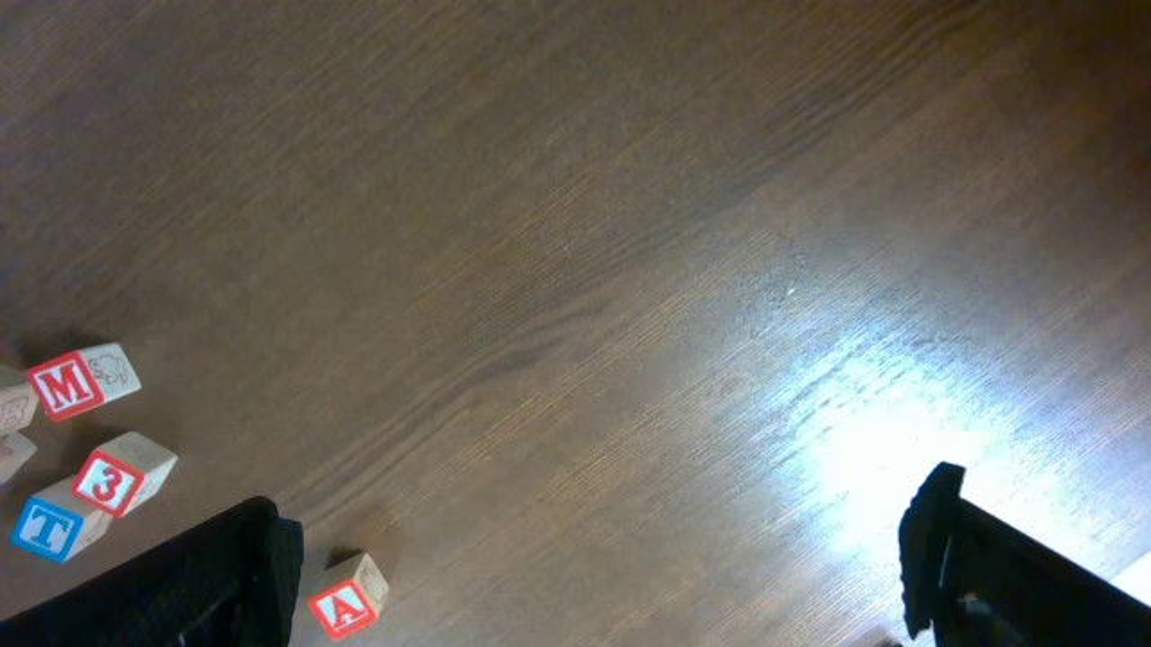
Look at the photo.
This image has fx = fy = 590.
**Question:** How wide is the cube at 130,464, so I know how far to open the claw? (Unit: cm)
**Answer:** 3.8

